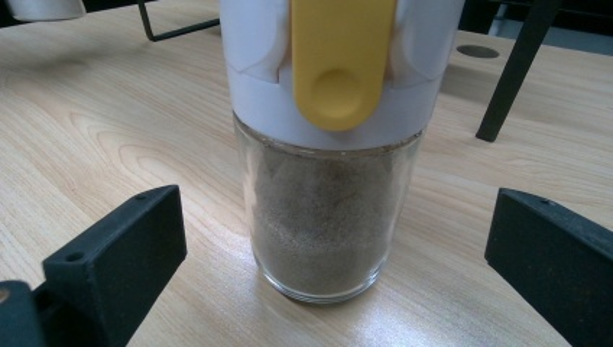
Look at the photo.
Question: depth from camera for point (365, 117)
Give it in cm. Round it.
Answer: around 6 cm

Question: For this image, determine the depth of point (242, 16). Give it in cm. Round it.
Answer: around 7 cm

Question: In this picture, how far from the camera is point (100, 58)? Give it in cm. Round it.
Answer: around 35 cm

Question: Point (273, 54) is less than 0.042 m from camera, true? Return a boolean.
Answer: false

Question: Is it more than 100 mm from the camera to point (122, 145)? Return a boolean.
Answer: true

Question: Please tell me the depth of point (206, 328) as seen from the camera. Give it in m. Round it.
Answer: around 0.12 m

